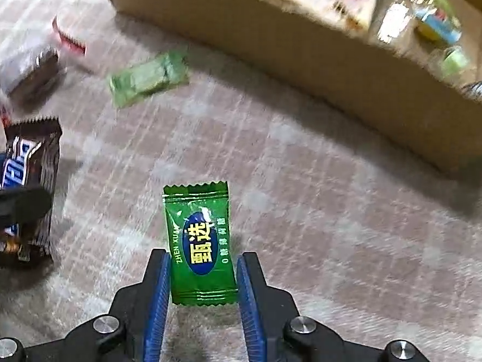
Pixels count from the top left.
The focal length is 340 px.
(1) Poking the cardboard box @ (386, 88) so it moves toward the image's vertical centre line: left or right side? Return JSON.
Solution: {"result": "right"}
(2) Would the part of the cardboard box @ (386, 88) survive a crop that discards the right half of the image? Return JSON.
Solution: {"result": "no"}
